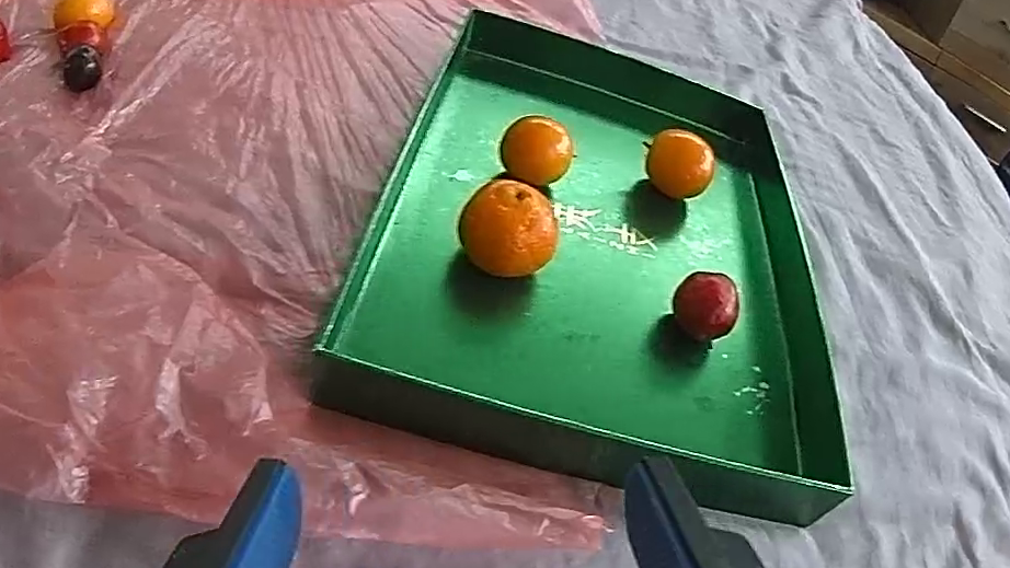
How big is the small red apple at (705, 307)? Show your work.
Actual size ~ 3.2 cm
Endpoints: (705, 271), (705, 342)
Size in the image = 342 - 271 = 71 px
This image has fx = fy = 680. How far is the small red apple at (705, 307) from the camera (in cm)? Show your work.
Distance from the camera = focal length * actual size / size in the image = 680 * 3.2 / 71 = 30.6 cm
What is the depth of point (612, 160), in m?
0.396
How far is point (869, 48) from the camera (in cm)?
69.6
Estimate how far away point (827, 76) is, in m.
0.589
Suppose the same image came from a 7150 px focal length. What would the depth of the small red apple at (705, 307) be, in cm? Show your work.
Distance from the camera = focal length * actual size / size in the image = 7150 * 3.2 / 71 = 322.3 cm
